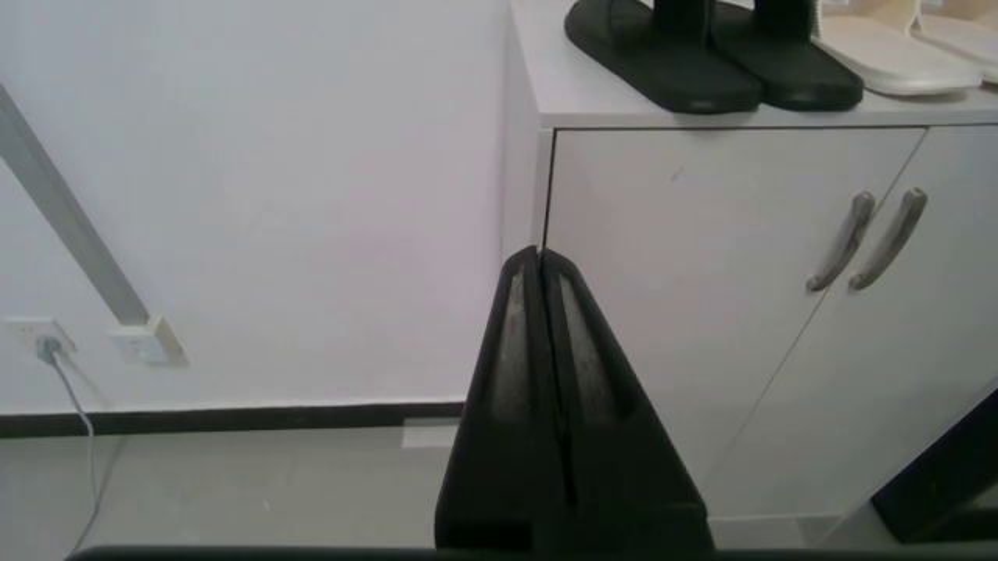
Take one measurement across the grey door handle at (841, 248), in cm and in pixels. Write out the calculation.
Physical size ≈ 7.3 cm
Edge pixels: (818, 290), (871, 196)
Size in the image = √((871 - 818)² + (290 - 196)²) = 108 px
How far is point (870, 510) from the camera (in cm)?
77.4
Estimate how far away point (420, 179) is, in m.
0.557
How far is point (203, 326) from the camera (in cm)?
68.3
